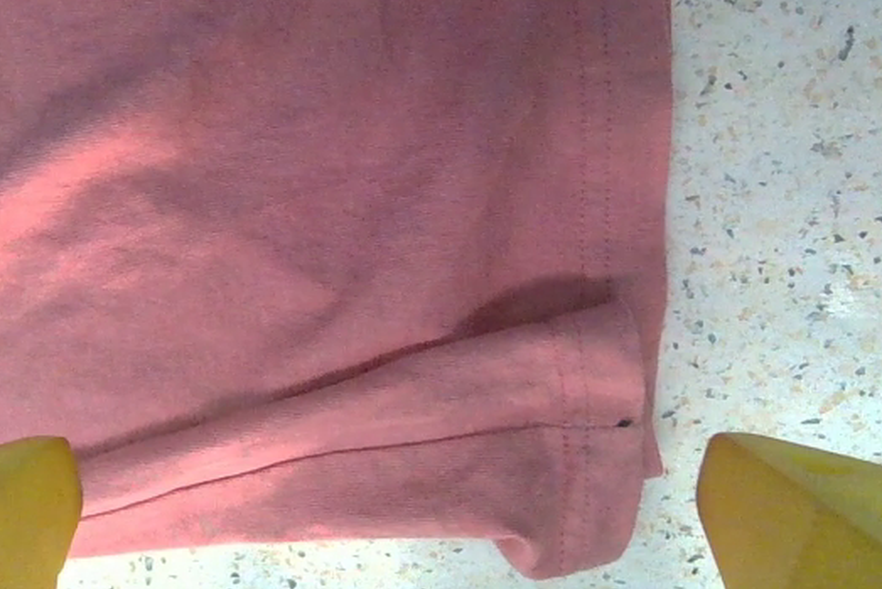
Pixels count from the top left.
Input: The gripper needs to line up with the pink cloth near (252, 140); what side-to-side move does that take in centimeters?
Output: left 4 centimetres
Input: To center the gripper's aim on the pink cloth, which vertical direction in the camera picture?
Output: up
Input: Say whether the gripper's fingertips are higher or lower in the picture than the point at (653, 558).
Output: higher
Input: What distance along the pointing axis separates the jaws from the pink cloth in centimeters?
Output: 10 centimetres
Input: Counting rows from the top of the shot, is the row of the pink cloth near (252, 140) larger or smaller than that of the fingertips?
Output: smaller
